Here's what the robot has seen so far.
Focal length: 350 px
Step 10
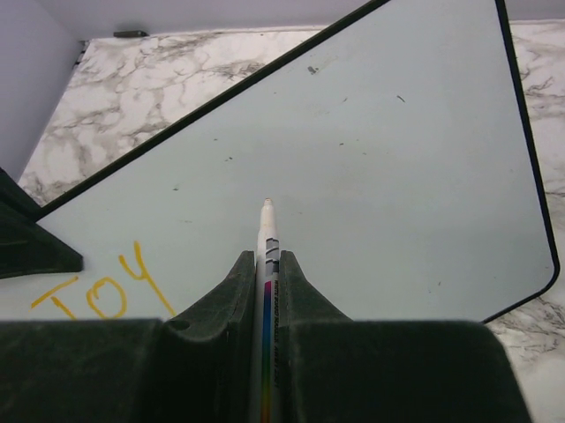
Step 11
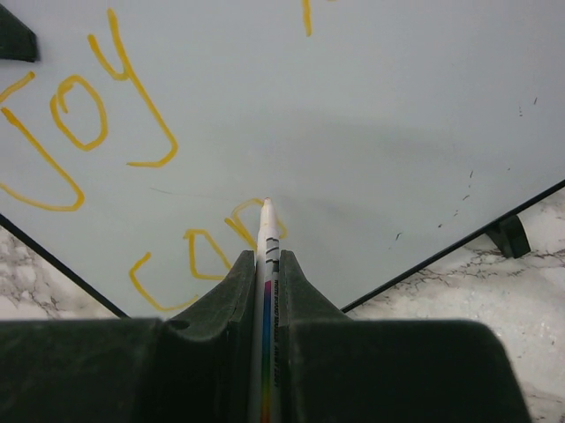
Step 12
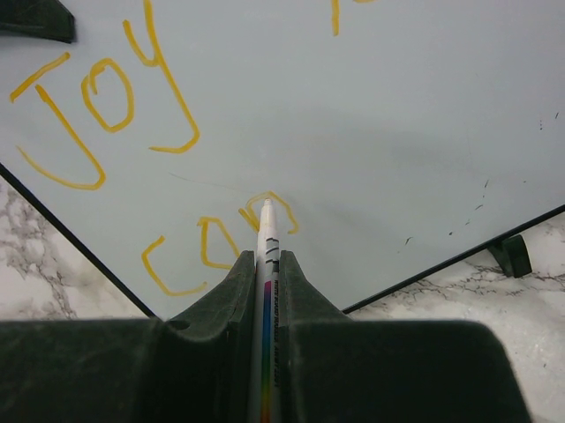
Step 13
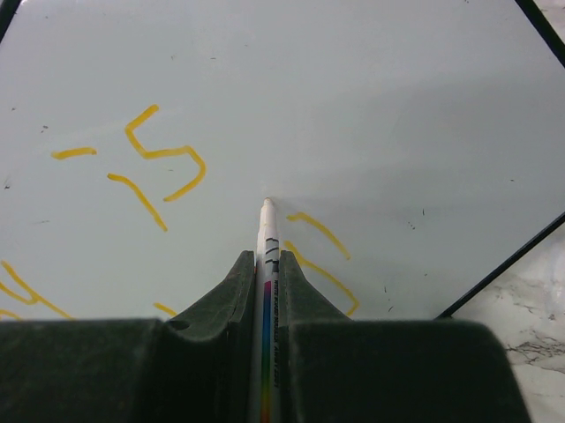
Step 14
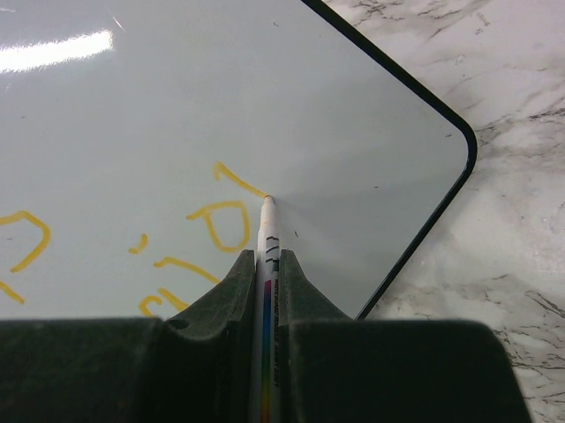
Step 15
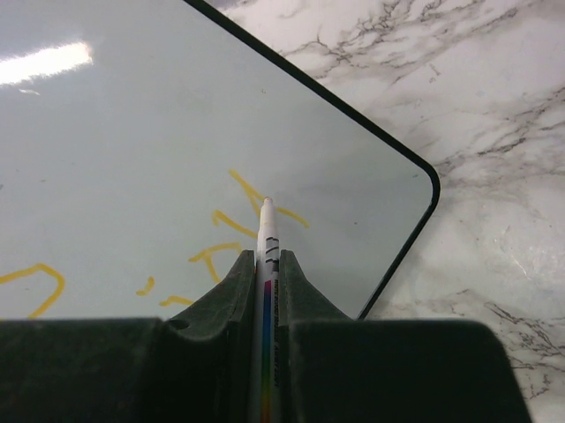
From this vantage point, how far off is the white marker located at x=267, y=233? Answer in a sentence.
The white marker located at x=267, y=233 is at a depth of 6.2 in.

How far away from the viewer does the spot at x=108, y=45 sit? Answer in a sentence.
In this image, the depth of the spot at x=108, y=45 is roughly 6.3 in.

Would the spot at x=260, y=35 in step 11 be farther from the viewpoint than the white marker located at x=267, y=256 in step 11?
yes

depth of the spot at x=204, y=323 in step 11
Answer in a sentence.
The camera sees the spot at x=204, y=323 in step 11 at a depth of 2.9 in.

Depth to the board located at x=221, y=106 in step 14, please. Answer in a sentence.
Seen from the camera, the board located at x=221, y=106 in step 14 lies at a depth of 6.4 in.

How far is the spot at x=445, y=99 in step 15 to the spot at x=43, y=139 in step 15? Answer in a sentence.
A straight line from the spot at x=445, y=99 in step 15 to the spot at x=43, y=139 in step 15 would be 10.6 in long.

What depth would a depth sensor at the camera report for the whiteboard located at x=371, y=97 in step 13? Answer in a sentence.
The range from the camera to the whiteboard located at x=371, y=97 in step 13 is 6.8 in.

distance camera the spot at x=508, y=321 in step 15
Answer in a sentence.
The spot at x=508, y=321 in step 15 lies at roughly 8.9 in from the camera.

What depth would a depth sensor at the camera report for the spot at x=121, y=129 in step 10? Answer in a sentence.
Looking through the camera, the spot at x=121, y=129 in step 10 is about 23.7 in away.

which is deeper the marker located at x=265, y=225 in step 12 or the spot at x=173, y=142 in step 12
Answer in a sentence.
Comparing the marker located at x=265, y=225 in step 12 with the spot at x=173, y=142 in step 12, the object at greater depth is the spot at x=173, y=142 in step 12.

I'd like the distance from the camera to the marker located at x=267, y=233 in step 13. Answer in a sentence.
In camera coordinates, the marker located at x=267, y=233 in step 13 has a depth of 6.1 in.

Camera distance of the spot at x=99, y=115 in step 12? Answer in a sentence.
The distance from the camera to the spot at x=99, y=115 in step 12 is 7.5 in.

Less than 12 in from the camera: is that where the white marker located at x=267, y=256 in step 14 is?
yes

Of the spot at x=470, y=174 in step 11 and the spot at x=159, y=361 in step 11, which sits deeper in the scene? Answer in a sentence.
Measured from the camera, the farther of the spot at x=470, y=174 in step 11 and the spot at x=159, y=361 in step 11 is the spot at x=470, y=174 in step 11.

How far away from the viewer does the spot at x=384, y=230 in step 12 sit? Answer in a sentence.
In camera coordinates, the spot at x=384, y=230 in step 12 has a depth of 9.5 in.

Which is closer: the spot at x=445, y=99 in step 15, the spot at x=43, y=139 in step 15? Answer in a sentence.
Of the two, the spot at x=445, y=99 in step 15 and the spot at x=43, y=139 in step 15, the one nearest the camera is the spot at x=43, y=139 in step 15.

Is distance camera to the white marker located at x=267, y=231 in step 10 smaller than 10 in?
yes

